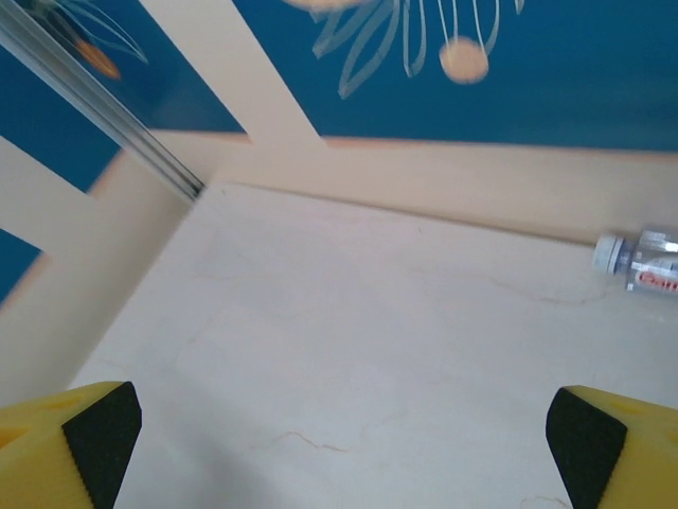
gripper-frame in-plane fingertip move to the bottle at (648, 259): 248 mm to the right; 81 mm down
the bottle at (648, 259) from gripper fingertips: 347 mm
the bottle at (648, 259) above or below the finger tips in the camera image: above
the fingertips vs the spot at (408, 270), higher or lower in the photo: lower
